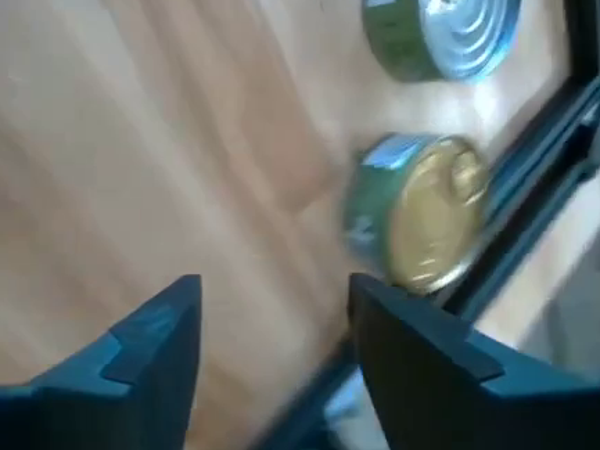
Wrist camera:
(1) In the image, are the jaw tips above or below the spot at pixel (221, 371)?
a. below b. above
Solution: b
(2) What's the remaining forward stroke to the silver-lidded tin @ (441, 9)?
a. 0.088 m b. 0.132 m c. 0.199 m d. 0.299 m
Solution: b
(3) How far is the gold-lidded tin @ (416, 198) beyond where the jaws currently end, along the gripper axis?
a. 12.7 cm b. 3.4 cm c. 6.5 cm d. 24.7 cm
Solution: a
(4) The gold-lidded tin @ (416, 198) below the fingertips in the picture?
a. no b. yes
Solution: a
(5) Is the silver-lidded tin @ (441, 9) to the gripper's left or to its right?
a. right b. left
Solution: a
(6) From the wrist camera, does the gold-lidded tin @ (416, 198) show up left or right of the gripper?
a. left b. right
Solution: b
